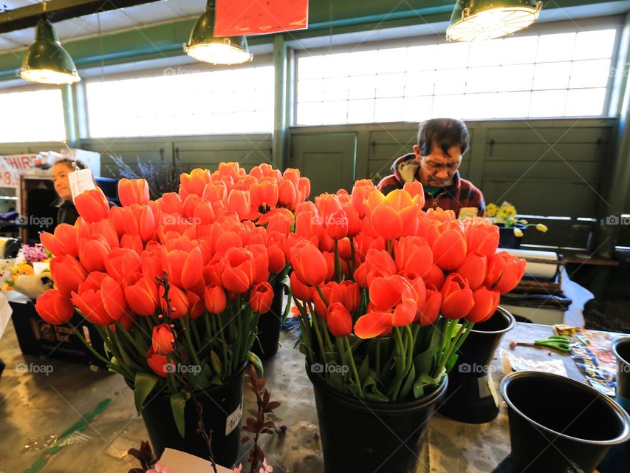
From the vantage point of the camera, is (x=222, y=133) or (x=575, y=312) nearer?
(x=575, y=312)

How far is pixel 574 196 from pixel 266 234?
408 cm

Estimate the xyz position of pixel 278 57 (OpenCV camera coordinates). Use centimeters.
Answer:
(-45, -222, 401)

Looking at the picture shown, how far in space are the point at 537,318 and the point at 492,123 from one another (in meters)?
2.29

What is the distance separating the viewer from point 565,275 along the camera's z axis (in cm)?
241

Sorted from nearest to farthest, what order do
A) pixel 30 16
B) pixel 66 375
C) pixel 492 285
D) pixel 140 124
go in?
pixel 492 285
pixel 66 375
pixel 30 16
pixel 140 124

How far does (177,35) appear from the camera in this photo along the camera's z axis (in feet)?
14.2

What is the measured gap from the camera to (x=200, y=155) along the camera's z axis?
493 centimetres

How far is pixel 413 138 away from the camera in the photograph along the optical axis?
3.85 metres

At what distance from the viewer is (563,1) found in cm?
310

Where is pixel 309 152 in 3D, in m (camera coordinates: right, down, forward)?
(-0.07, -1.10, 4.27)

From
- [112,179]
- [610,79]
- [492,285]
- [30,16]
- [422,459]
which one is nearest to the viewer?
[492,285]

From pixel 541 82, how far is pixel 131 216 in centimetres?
446

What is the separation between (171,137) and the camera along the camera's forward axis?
5.04 m

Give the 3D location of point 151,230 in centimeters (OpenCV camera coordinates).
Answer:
(-26, -1, 51)

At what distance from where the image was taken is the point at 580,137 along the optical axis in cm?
333

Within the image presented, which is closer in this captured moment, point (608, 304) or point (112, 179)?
point (608, 304)

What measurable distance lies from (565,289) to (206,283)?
8.86ft

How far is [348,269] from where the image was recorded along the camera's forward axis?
1.67 ft

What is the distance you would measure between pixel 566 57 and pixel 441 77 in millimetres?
1248

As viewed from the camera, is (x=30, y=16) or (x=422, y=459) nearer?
(x=422, y=459)

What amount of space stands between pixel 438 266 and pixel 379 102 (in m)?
4.21

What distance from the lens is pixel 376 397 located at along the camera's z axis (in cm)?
42
